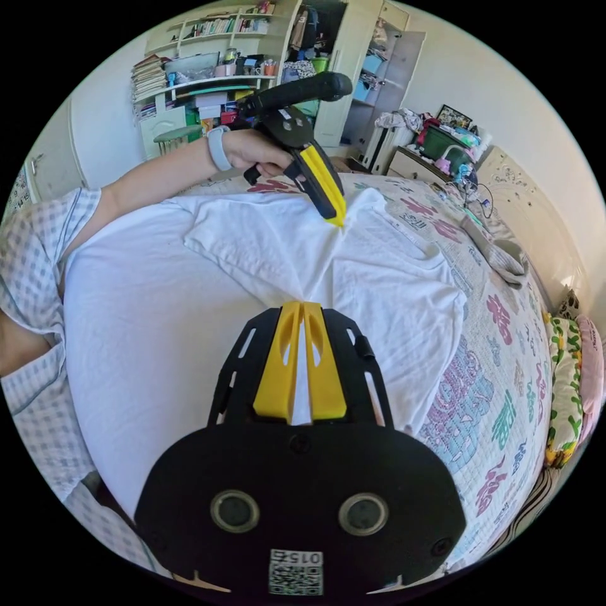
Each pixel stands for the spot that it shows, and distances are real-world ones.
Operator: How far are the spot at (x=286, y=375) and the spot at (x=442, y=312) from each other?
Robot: roughly 25.2 cm
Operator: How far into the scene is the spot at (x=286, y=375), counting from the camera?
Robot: roughly 7.0 cm
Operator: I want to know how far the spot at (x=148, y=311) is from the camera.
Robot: roughly 14.8 cm
